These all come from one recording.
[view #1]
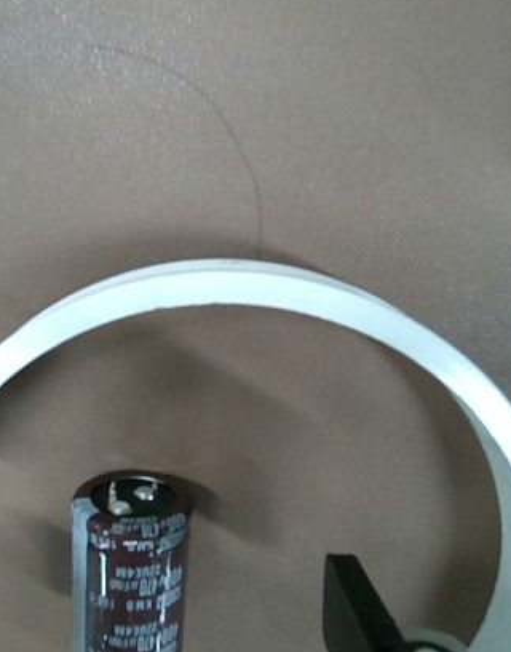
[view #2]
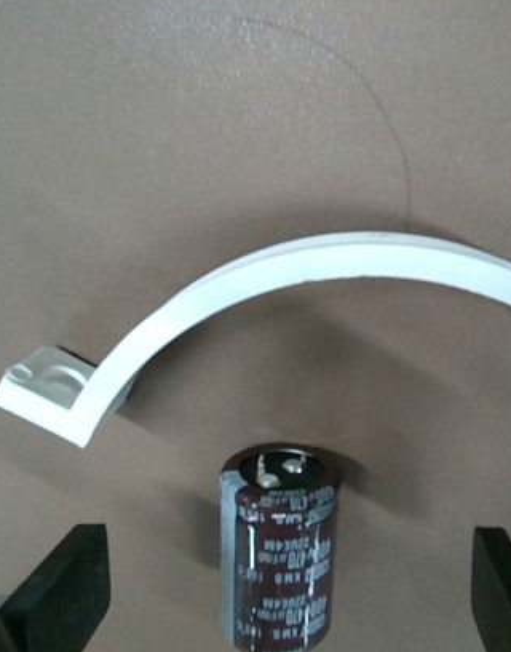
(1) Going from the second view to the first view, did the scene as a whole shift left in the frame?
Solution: yes
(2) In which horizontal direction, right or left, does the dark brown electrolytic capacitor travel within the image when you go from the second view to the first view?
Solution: left
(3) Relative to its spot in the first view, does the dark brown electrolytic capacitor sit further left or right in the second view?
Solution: right
